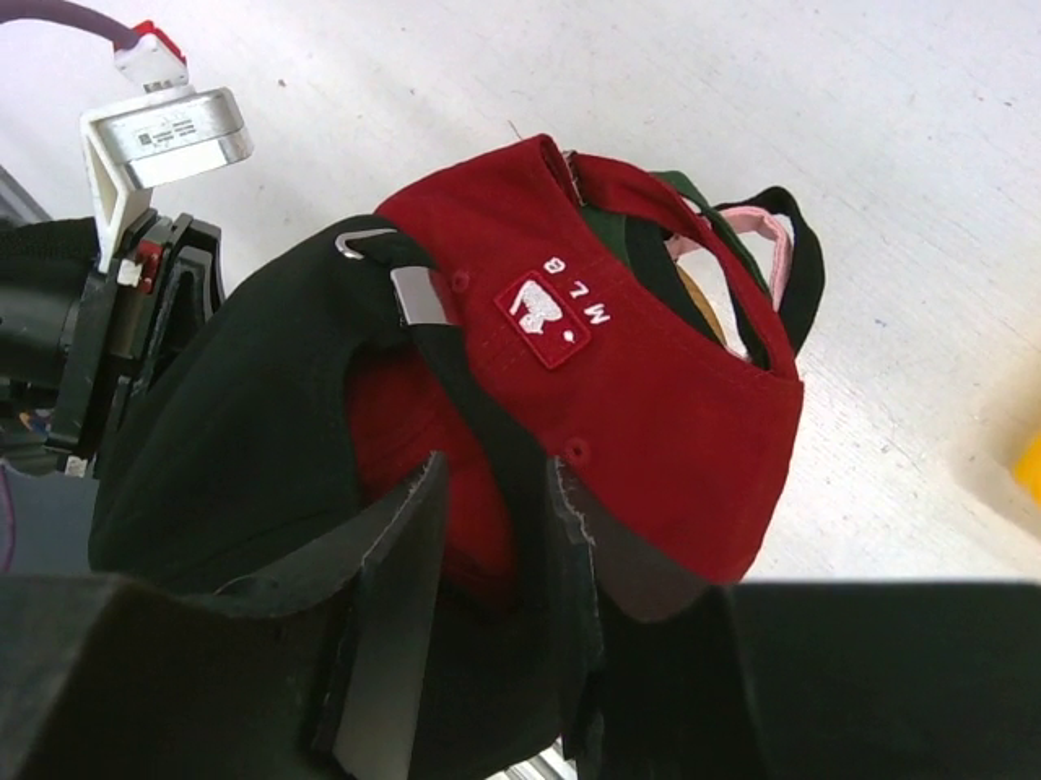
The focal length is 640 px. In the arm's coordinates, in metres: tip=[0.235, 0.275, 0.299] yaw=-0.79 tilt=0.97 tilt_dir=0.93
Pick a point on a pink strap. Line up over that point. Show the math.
Pink strap: pixel (745, 218)
Going straight down, the gripper lands at: (519, 465)
Error right in the image ≈ 0.068 m
Error up in the image ≈ 0.084 m
Image right, in the arm's axes = (cos(yaw), sin(yaw)) = (cos(-0.79), sin(-0.79)) = (0.704, -0.710)
Image up, in the arm's axes = (-sin(yaw), cos(yaw)) = (0.710, 0.704)
Move = error right × image right + error up × image up = 0.068 × (0.704, -0.710) + 0.084 × (0.710, 0.704) = (0.108, 0.011) m
Target = tip + move = (0.235, 0.275) + (0.108, 0.011) = (0.343, 0.286) m
Distance to move = √(0.108² + 0.011²) = 0.109 m
Lined up before moving (within 0.02 m)? 0.109 ≥ 0.02, so no
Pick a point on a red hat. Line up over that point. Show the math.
Red hat: pixel (677, 431)
Going straight down, the gripper lands at: (519, 465)
Error right in the image ≈ 0.043 m
Error up in the image ≈ 0.009 m
Image right, in the arm's axes = (cos(yaw), sin(yaw)) = (cos(-0.79), sin(-0.79)) = (0.704, -0.710)
Image up, in the arm's axes = (-sin(yaw), cos(yaw)) = (0.710, 0.704)
Move = error right × image right + error up × image up = 0.043 × (0.704, -0.710) + 0.009 × (0.710, 0.704) = (0.037, -0.024) m
Target = tip + move = (0.235, 0.275) + (0.037, -0.024) = (0.272, 0.251) m
Distance to move = √(0.037² + (-0.024)²) = 0.044 m
Lined up before moving (within 0.02 m)? 0.044 ≥ 0.02, so no
